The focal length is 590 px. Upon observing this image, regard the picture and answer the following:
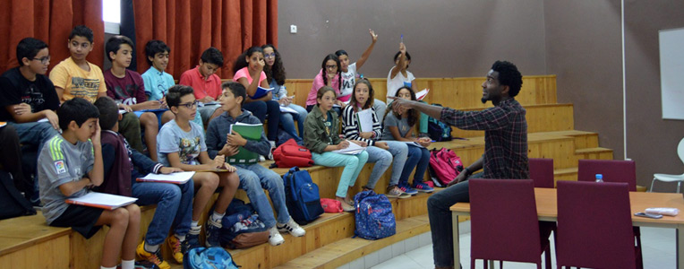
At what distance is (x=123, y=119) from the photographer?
3971 millimetres

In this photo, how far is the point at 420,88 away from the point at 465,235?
2.41m

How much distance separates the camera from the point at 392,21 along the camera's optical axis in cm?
773

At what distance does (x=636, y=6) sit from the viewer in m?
6.89

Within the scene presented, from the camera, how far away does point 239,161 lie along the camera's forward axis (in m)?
4.25

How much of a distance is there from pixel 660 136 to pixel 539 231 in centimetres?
426

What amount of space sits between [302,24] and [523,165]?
157 inches

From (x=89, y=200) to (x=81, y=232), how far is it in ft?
0.57

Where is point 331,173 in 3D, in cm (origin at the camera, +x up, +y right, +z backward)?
(-34, -9, -516)

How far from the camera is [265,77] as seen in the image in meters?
5.50

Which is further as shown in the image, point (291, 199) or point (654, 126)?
point (654, 126)

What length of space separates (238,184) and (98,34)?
1.94 meters

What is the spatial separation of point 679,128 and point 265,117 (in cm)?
462

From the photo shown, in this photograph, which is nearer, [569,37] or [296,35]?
[296,35]

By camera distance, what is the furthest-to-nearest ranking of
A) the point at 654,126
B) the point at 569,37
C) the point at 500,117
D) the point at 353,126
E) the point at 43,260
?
the point at 569,37
the point at 654,126
the point at 353,126
the point at 500,117
the point at 43,260

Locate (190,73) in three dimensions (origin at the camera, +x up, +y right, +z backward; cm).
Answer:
(55, -135, -522)

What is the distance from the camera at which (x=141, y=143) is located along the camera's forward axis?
406cm

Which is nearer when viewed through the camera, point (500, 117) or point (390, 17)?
point (500, 117)

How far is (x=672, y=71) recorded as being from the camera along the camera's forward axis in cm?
652

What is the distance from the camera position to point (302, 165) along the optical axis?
4.95 meters

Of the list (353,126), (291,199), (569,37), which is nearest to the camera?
(291,199)

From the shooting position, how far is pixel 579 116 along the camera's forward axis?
796cm

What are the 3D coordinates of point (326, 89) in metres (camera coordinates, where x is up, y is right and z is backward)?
(0.40, -0.14, -5.21)
